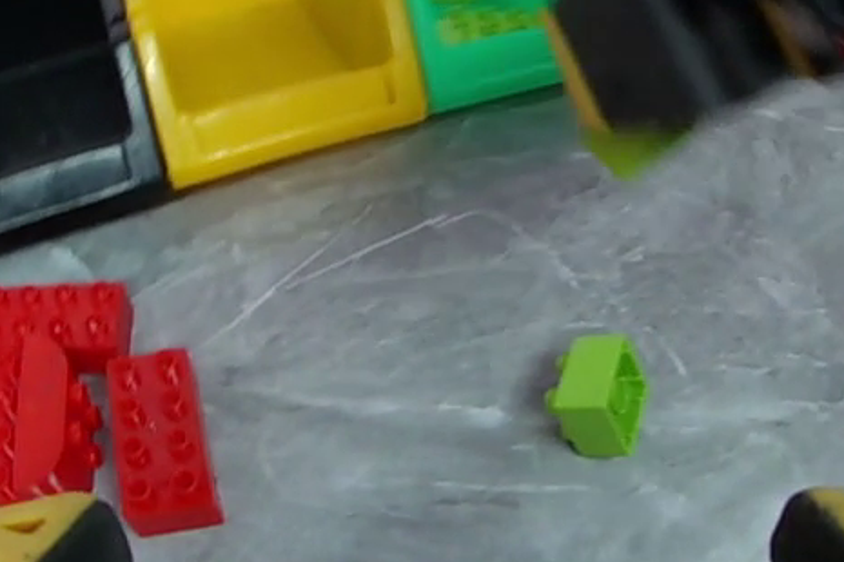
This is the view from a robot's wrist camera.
**Question:** From the viewpoint of someone looking out from the camera, is the yellow bin at pixel (267, 29) on their left or right?
**Answer:** left

**Question:** To look directly at the black bin at pixel (22, 84), should a person sharing the camera's viewpoint turn left or right?
**Answer:** left

